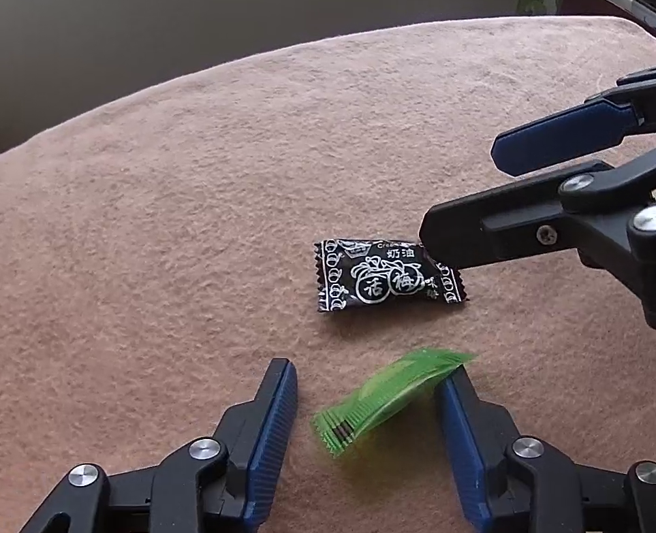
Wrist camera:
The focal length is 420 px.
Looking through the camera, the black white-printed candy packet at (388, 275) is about 5.4 inches away.
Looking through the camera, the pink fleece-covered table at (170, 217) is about 6.7 inches away.
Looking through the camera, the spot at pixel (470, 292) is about 5.5 inches away.
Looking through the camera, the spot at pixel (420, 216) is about 6.4 inches away.
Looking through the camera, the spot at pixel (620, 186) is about 2.4 inches away.
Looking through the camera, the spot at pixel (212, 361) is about 5.2 inches away.
